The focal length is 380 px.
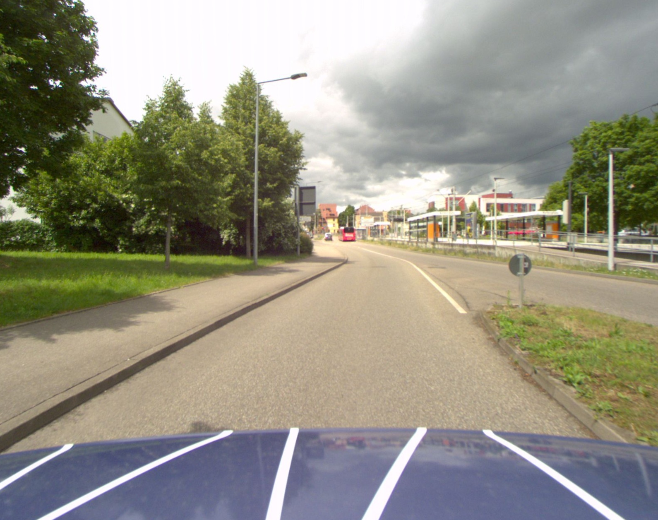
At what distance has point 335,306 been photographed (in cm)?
881

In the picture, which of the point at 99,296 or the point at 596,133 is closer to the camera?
the point at 99,296

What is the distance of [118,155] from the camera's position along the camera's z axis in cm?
2181

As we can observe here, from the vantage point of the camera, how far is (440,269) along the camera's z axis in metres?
16.8

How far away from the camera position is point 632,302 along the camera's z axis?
9185 mm

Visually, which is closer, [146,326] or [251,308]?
[146,326]

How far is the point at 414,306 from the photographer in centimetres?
869

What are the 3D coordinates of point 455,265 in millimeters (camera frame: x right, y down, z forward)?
(6065, 221, 19229)

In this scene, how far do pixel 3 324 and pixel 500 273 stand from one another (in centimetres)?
1518

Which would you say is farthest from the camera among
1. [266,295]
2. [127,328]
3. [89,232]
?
[89,232]

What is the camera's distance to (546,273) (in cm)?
1527

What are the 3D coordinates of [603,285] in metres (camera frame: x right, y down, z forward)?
(7.91, 0.70, 11.88)

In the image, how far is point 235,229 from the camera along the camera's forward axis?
22226mm

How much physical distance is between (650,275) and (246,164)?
16.1m

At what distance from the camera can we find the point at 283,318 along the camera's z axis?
7.95 m

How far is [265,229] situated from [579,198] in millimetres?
35980

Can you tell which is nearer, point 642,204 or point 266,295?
point 266,295

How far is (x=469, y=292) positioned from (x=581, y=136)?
139ft

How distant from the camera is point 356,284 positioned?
12408 mm

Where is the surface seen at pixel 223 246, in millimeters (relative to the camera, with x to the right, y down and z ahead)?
(-7052, -877, 24032)

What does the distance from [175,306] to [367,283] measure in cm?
653

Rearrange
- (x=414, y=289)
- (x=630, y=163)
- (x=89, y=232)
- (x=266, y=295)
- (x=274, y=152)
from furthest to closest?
(x=630, y=163) → (x=89, y=232) → (x=274, y=152) → (x=414, y=289) → (x=266, y=295)

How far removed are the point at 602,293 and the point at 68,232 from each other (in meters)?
23.3
